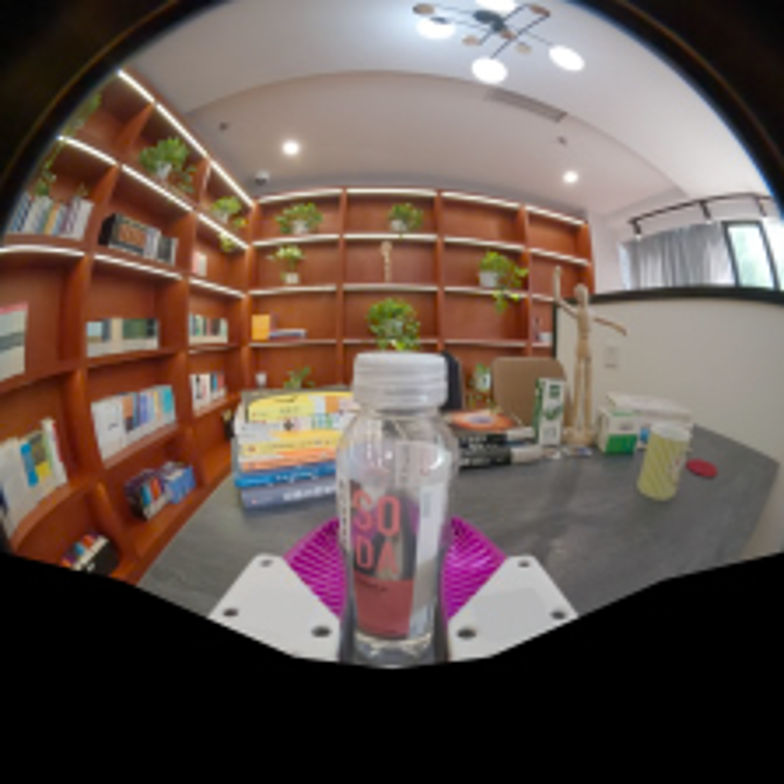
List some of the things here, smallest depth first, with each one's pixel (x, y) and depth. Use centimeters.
book: [309, 488]; 36.5 cm
book: [316, 470]; 38.9 cm
green and white box: [617, 428]; 46.1 cm
green and white box: [547, 414]; 53.3 cm
wooden mannequin figure: [579, 432]; 54.3 cm
green potted plant: [302, 218]; 215.6 cm
green potted plant: [404, 218]; 223.2 cm
green potted plant: [288, 257]; 228.9 cm
green potted plant: [502, 274]; 230.5 cm
green potted plant: [393, 323]; 239.4 cm
green potted plant: [295, 379]; 249.6 cm

